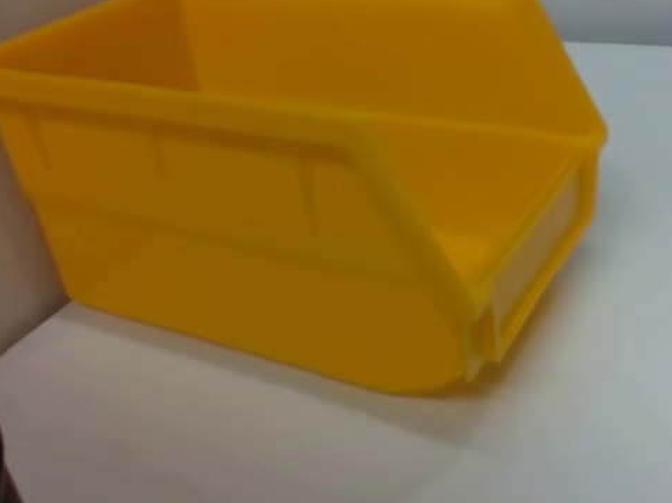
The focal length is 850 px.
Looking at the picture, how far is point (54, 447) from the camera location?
1.043ft

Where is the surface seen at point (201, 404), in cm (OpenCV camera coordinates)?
(-5.1, 5.8, 32.8)

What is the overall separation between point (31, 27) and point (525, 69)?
0.207 meters

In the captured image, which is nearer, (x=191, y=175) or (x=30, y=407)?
(x=191, y=175)

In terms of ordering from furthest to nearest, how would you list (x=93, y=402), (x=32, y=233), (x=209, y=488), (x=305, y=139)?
1. (x=32, y=233)
2. (x=93, y=402)
3. (x=209, y=488)
4. (x=305, y=139)

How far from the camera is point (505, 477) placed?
0.278m

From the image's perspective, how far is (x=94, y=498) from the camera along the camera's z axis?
0.965ft

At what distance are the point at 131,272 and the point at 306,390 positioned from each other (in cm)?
9.0

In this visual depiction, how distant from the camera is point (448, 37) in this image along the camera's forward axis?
1.175 feet

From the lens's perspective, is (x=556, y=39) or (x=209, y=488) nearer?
(x=209, y=488)

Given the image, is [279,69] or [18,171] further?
[279,69]

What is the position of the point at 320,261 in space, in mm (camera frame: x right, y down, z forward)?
(-5, 3, 290)

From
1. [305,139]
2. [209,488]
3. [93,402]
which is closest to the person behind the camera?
[305,139]

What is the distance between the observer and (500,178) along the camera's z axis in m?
0.372

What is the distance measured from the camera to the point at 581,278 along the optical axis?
0.368 m

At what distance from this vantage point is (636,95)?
0.525m

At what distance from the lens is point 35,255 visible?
381 millimetres

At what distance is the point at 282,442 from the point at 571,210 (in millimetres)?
146

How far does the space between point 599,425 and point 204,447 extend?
0.455 ft

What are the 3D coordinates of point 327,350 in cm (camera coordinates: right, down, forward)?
(-0.3, 3.7, 31.8)

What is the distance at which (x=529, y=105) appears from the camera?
354 mm

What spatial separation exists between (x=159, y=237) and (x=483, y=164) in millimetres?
143

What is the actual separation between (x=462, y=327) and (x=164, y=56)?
8.70 inches
